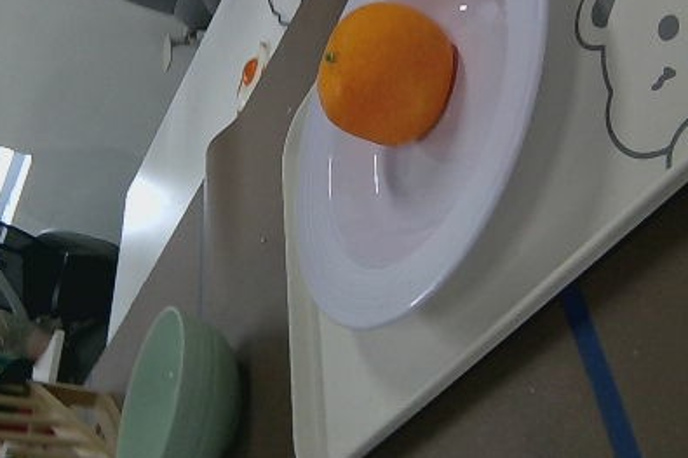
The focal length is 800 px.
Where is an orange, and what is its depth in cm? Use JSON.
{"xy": [387, 65], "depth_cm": 39.0}
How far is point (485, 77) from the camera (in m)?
0.385
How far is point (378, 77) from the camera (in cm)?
39.0
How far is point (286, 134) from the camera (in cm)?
62.1
